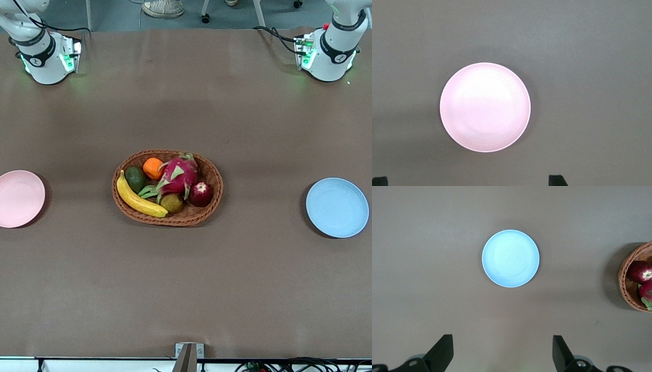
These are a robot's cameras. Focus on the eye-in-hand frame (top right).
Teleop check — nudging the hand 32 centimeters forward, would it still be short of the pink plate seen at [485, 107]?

Yes

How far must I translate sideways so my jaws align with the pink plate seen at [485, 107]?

12 millimeters to the right

